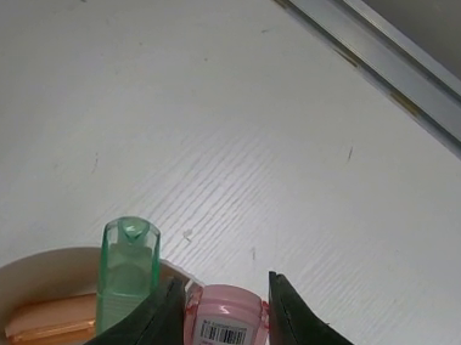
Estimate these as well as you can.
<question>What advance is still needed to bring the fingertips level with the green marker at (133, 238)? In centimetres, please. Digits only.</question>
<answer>2.5</answer>
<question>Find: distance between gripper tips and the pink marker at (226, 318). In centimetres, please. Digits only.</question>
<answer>1.0</answer>
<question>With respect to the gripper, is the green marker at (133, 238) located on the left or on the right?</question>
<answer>left</answer>
